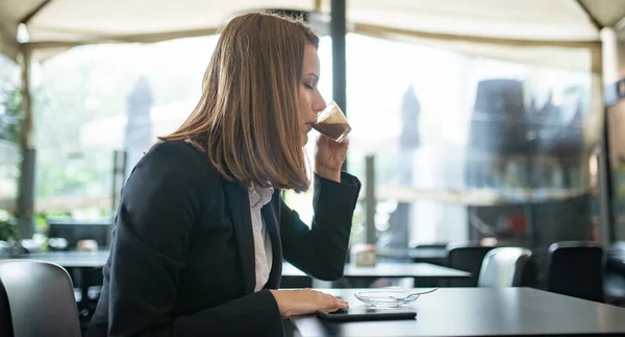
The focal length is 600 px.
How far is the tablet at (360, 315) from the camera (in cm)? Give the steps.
Edge pixels: (317, 315), (416, 312)
Real span ≈ 16.7 cm
Span in the image = √((416 - 317)² + (315 - 312)²) = 99 px
Depth = focal length × real span / span in the image = 600 × 16.7 / 99 = 101.2 cm
